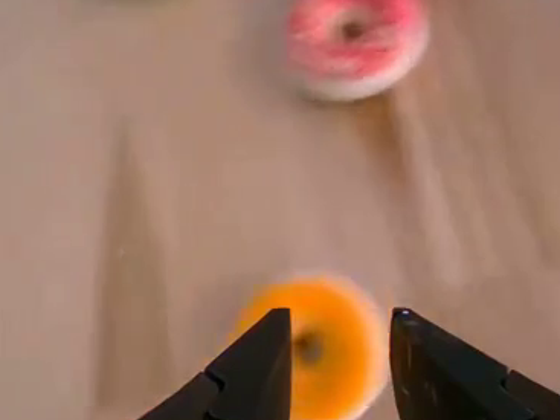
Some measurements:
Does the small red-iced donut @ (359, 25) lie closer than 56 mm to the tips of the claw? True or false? false
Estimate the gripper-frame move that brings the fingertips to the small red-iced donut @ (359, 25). right by 10 mm, then up by 66 mm, then forward by 83 mm
